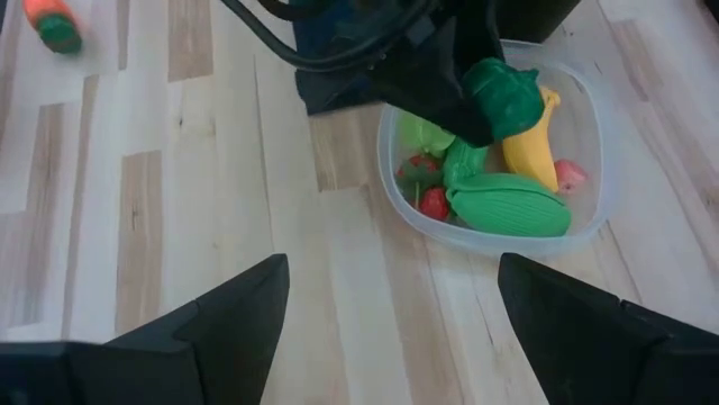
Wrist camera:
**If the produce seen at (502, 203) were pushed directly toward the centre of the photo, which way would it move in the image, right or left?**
Left.

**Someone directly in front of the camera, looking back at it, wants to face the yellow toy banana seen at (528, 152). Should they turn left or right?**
Left.

